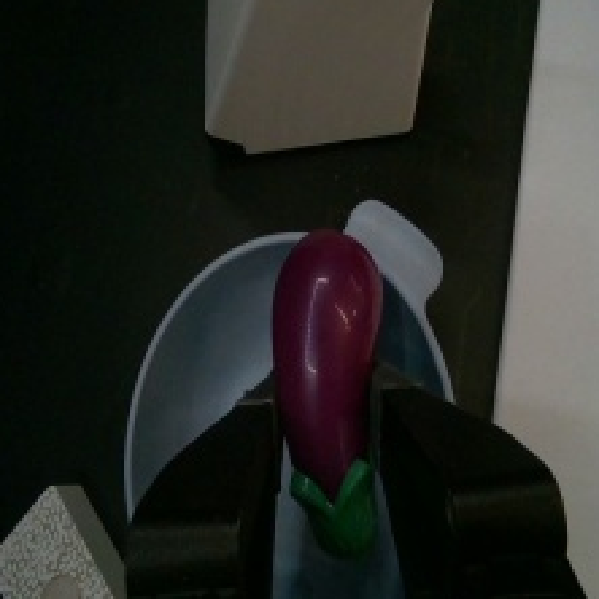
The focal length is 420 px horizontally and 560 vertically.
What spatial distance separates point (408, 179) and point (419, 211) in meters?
0.015

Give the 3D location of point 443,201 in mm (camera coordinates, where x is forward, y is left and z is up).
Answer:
(220, -76, 39)

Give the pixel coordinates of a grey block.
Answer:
(63,576)

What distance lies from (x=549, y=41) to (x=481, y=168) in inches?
2.63

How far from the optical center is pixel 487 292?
0.681 feet

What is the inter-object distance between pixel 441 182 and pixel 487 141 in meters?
0.030

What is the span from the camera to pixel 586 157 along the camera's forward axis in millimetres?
210

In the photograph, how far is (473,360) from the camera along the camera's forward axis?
0.664 ft

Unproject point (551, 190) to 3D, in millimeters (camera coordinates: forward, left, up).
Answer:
(210, -128, 42)

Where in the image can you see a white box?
[333,66]

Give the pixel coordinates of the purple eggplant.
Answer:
(327, 346)

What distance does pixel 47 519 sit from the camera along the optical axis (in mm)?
202

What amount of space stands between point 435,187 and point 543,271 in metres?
0.062

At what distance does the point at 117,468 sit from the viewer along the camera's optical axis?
21.9 cm

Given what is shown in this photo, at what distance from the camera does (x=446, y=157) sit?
0.225 meters

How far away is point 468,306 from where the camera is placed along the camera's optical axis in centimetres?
20.7

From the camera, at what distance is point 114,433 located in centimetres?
22.3

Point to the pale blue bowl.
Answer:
[201, 400]
